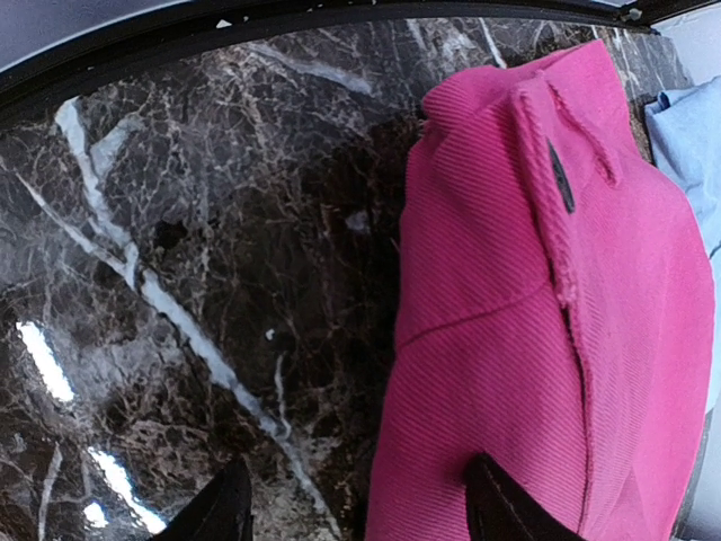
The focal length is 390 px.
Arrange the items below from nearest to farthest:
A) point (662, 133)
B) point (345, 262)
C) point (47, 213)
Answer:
1. point (47, 213)
2. point (345, 262)
3. point (662, 133)

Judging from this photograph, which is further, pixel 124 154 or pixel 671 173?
pixel 671 173

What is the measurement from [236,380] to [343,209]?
5.9 cm

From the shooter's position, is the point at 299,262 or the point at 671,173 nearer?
the point at 299,262

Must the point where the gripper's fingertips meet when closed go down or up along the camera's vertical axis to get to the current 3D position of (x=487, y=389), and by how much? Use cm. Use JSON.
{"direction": "up", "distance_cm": 2.8}

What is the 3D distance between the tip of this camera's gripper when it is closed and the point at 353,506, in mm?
40

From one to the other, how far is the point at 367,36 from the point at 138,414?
139 millimetres

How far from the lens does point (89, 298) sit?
0.086 metres

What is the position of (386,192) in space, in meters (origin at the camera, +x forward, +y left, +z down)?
(0.121, -0.011, -0.025)

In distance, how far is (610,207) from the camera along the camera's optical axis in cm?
11.5

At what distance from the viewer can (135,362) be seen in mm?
91

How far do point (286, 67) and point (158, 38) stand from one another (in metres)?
0.075

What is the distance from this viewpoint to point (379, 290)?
121 mm

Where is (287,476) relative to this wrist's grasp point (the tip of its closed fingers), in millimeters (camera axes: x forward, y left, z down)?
(17, 22, 11)

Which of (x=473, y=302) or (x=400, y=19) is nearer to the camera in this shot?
(x=473, y=302)

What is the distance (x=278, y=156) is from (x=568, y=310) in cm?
8.6

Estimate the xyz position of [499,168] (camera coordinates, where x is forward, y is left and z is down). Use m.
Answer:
(0.081, -0.034, -0.023)

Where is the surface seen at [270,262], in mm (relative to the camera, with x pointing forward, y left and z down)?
(106, 22, -3)

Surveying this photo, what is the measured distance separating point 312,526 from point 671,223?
21.2 cm

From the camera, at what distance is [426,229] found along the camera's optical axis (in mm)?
93

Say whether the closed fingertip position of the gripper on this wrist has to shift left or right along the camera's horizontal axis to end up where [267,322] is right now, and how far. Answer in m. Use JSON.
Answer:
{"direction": "left", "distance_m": 0.026}

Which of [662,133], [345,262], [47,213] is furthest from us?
[662,133]

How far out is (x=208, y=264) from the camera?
0.099 metres

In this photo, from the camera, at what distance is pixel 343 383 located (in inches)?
4.59

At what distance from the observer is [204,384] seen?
0.326 ft

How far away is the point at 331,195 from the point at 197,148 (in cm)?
4.1

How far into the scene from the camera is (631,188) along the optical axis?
12.5 cm
